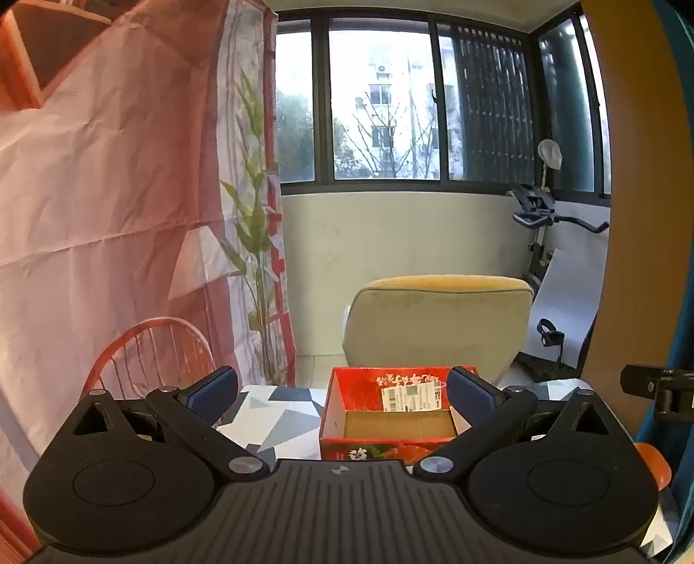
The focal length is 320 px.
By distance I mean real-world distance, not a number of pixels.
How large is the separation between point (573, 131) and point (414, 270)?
142.4 centimetres

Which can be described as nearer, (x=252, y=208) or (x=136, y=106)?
(x=136, y=106)

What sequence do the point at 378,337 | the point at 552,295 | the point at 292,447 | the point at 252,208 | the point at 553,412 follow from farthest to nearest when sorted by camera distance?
1. the point at 552,295
2. the point at 252,208
3. the point at 378,337
4. the point at 292,447
5. the point at 553,412

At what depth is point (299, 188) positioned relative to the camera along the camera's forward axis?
74.21 inches

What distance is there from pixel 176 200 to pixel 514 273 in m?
1.98

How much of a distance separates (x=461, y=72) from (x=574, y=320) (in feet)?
5.59

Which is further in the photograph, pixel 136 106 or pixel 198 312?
pixel 198 312

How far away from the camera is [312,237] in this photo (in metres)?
1.86

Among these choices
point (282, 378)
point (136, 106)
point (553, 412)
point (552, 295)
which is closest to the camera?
point (553, 412)

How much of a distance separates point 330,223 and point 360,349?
1195 mm

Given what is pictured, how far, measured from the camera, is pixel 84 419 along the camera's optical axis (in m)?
0.07

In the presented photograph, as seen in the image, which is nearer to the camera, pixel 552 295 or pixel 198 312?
pixel 198 312

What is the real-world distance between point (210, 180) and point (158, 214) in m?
0.19

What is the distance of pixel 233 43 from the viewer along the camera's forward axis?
2.074 feet

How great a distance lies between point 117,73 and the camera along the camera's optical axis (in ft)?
1.05

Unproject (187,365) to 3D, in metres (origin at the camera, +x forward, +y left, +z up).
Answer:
(0.579, 0.304, -0.142)

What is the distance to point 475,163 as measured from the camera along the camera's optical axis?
6.161 ft

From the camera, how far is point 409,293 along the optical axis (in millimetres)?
640

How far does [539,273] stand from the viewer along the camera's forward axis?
1.49 metres

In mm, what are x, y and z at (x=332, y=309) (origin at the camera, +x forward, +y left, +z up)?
(1985, 56, -96)

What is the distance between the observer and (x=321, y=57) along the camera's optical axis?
1.66 metres

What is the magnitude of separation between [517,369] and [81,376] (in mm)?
1960

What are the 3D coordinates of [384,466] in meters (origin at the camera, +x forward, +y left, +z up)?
(0.060, -0.009, -0.036)
